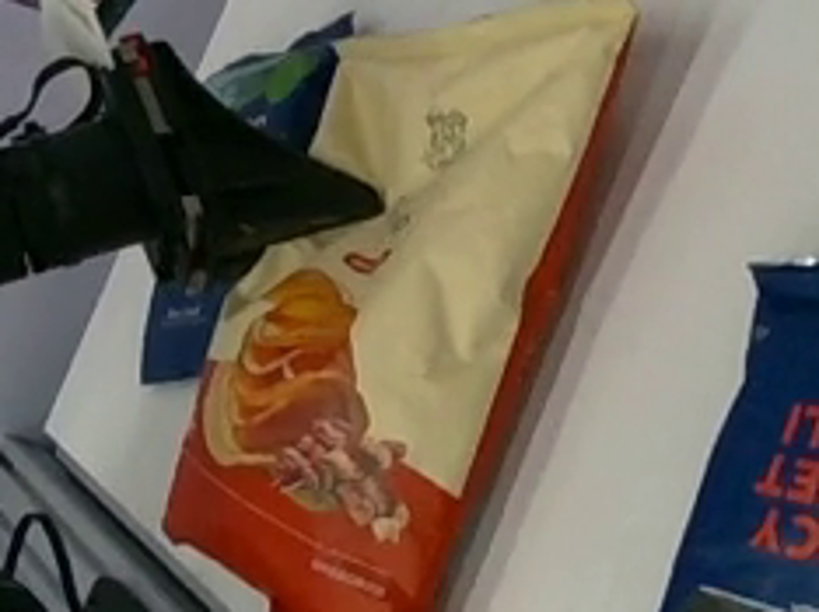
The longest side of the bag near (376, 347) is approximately 26.0 cm.
